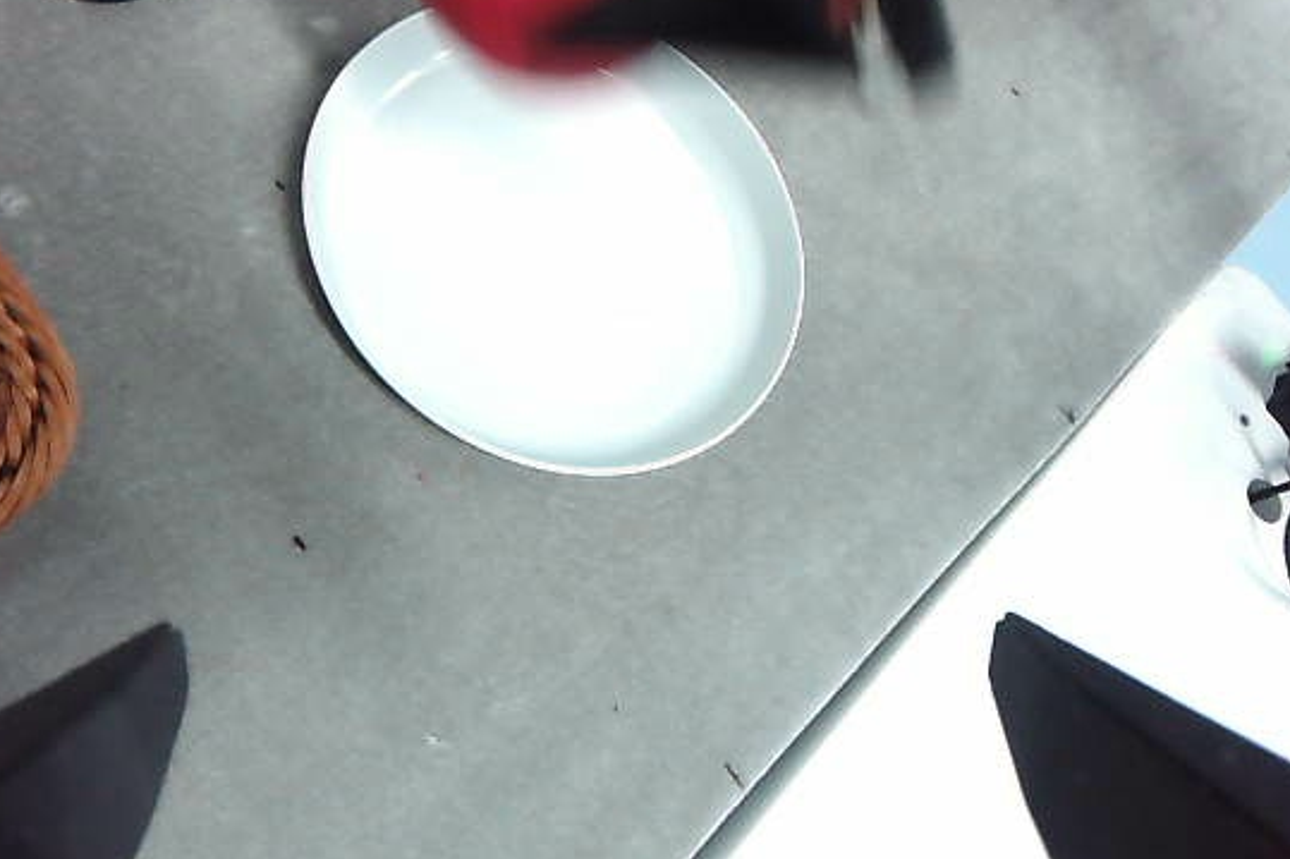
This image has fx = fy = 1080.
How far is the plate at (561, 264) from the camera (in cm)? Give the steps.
Real size ≈ 18.6 cm
Edges: (306, 214), (803, 288)
Size in pixels = sqrt((803 - 306)^2 + (288 - 214)^2) = 502 px
Distance from the camera = focal length * real size / size in pixels = 1080 * 18.6 / 502 = 40.0 cm
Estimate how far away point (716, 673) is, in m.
0.371
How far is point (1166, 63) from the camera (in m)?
0.573
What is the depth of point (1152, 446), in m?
0.479
